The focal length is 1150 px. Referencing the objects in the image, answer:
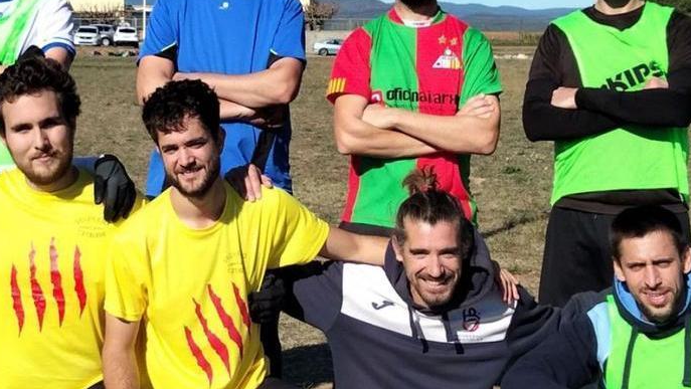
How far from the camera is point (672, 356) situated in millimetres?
3967

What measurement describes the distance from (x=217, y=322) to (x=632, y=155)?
1.76 meters

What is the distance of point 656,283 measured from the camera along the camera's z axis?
152 inches

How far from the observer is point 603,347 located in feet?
13.2

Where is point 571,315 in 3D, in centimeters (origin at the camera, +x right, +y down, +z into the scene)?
(79, 42, 411)

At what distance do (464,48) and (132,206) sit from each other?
145cm

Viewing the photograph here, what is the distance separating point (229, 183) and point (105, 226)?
0.47 meters

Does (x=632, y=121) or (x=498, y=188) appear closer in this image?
(x=632, y=121)

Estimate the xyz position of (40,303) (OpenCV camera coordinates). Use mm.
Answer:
(-1056, 378, 3935)

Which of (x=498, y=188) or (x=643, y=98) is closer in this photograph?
(x=643, y=98)

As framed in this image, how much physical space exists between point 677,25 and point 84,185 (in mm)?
2387

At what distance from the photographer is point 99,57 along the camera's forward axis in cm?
5101

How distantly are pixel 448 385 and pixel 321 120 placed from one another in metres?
18.2

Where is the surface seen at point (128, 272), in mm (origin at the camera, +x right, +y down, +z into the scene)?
(-733, 265, 3843)

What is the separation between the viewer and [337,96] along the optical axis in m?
4.60

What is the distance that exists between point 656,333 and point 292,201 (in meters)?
1.33

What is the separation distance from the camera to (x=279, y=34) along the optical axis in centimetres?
469

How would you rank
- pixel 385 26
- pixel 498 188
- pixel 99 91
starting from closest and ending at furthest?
1. pixel 385 26
2. pixel 498 188
3. pixel 99 91

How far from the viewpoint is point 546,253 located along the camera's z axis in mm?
4803

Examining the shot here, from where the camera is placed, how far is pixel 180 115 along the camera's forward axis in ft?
12.3

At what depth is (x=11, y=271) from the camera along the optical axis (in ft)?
12.8

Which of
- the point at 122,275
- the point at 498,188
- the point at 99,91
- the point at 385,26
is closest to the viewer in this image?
the point at 122,275

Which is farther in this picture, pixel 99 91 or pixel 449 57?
pixel 99 91
